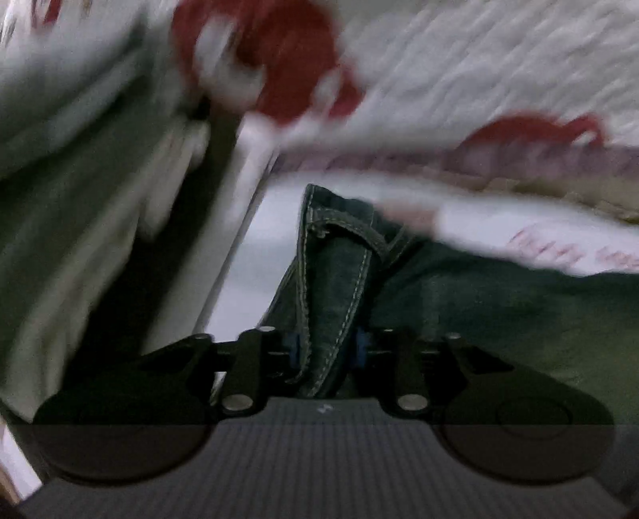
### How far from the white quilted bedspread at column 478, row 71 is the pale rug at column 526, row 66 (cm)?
About 5.4cm, straight-line.

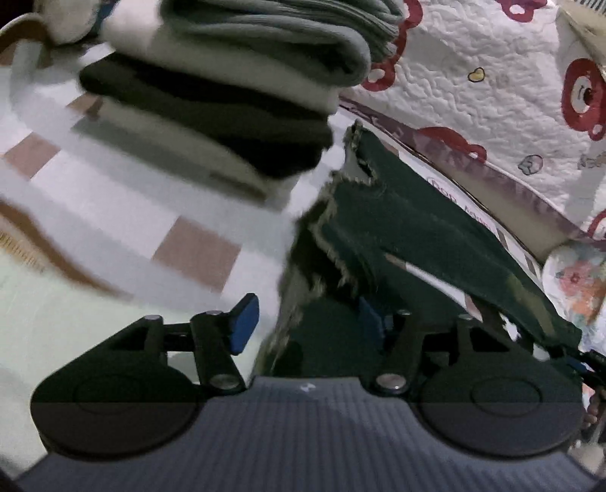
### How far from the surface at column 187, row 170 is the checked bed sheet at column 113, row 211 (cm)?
About 9.4cm, straight-line.

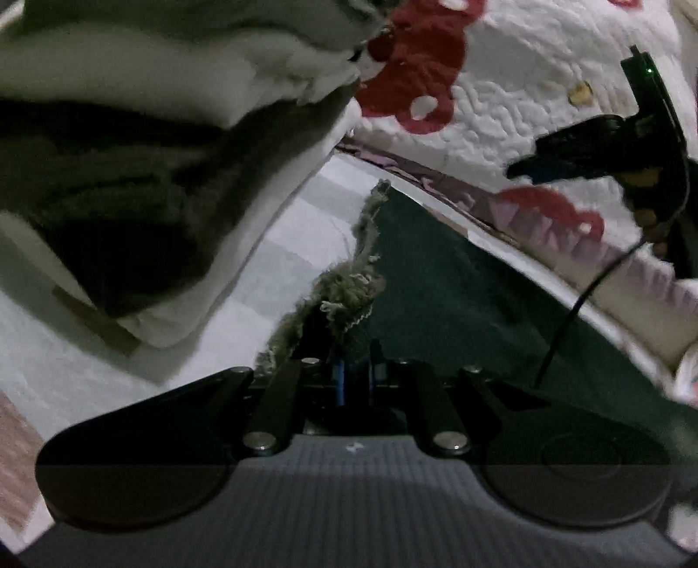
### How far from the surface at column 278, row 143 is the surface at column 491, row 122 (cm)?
About 31.6cm, straight-line.

